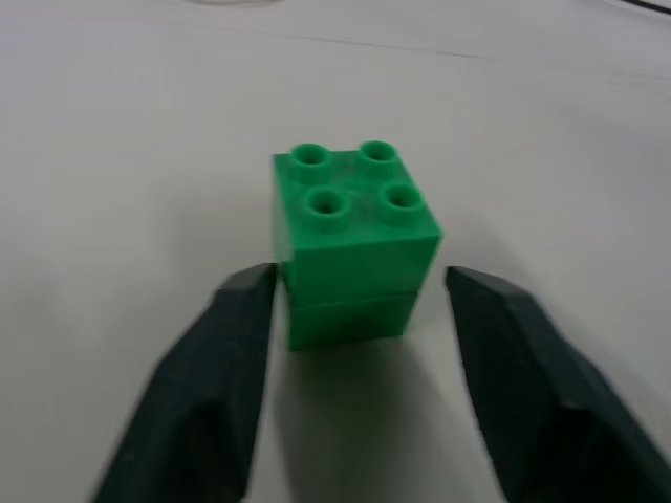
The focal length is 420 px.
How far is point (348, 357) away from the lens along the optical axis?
10.4 centimetres

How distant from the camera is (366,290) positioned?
0.091 m

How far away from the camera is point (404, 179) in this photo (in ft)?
0.310

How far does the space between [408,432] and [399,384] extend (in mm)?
12

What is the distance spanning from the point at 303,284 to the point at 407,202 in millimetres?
29

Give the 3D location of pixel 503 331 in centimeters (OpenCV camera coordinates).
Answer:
(3.0, 1.4, 7.5)

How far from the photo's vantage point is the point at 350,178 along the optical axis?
0.309ft

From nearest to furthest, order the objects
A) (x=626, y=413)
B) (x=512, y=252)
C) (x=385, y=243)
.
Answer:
(x=626, y=413) → (x=385, y=243) → (x=512, y=252)

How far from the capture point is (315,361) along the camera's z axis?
103 millimetres

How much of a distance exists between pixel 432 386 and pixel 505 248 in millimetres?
53

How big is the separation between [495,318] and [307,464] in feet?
0.158

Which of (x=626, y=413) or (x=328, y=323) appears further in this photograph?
(x=328, y=323)

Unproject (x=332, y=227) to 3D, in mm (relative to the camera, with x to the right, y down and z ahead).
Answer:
(0, -5, 82)

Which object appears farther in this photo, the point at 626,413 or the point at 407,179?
the point at 407,179

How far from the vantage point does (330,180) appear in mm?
94

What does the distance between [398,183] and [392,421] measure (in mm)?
53

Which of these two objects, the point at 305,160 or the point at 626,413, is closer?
the point at 626,413

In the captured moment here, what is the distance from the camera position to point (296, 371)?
3.97 inches

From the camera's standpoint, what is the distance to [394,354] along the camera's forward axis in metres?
0.105

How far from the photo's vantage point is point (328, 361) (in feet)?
0.338

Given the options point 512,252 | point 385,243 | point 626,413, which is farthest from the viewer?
point 512,252

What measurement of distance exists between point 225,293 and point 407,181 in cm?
4.7

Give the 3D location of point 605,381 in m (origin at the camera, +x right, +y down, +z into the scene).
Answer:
(0.042, 0.020, 0.063)
